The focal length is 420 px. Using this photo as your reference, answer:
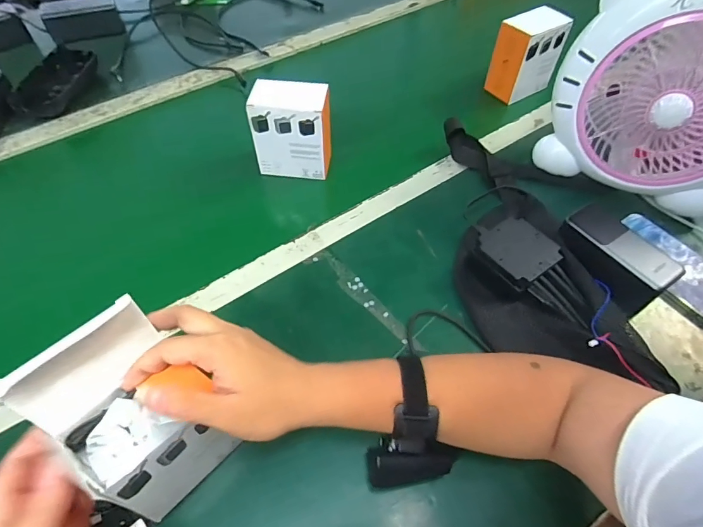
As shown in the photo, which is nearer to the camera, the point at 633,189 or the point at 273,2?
the point at 633,189

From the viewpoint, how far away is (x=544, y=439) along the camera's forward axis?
1.114 feet

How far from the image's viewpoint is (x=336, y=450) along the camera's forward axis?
38.6 cm

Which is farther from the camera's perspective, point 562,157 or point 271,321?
point 562,157

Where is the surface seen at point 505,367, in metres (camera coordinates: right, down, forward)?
(0.133, 0.091, 0.355)

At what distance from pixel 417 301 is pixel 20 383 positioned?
14.73 inches

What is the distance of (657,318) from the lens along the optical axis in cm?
47.6

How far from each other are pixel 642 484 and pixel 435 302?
275 millimetres

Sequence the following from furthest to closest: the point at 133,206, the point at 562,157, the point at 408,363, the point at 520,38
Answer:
the point at 133,206
the point at 520,38
the point at 562,157
the point at 408,363

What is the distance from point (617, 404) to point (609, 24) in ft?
1.411

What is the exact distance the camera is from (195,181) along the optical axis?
0.939 meters

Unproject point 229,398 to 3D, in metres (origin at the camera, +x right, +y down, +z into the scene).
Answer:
(-0.086, 0.096, 0.287)

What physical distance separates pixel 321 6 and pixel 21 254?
795 mm

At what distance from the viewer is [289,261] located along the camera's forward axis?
0.528 meters

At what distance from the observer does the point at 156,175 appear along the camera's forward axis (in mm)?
898

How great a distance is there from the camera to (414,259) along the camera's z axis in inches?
20.92

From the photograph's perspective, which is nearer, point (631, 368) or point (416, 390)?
point (416, 390)

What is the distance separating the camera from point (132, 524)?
0.348 m

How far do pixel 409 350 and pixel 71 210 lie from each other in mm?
764

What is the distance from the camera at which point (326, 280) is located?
510 millimetres

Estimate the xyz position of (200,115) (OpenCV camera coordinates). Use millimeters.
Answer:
(-303, -294, 858)

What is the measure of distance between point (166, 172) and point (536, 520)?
0.894m

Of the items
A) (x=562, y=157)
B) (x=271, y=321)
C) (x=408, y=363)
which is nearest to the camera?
(x=408, y=363)
